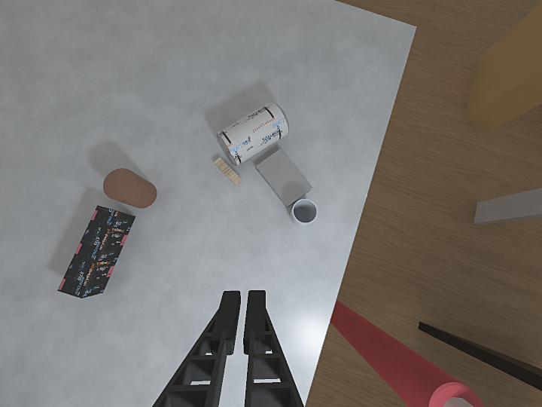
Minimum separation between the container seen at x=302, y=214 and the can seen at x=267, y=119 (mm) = 118
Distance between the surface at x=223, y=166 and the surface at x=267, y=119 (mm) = 117
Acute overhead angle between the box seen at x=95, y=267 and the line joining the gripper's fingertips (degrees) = 73
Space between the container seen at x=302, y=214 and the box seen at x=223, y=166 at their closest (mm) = 108
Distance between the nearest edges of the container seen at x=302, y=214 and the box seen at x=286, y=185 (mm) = 7
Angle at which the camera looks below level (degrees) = 78
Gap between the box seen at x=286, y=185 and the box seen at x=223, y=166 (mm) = 34
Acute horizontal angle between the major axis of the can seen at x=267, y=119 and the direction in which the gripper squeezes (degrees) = 33
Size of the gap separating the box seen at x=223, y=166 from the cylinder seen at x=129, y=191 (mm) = 118
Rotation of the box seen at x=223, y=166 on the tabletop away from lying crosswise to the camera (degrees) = 46
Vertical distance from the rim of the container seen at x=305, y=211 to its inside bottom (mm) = 52
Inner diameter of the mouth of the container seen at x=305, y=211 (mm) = 38
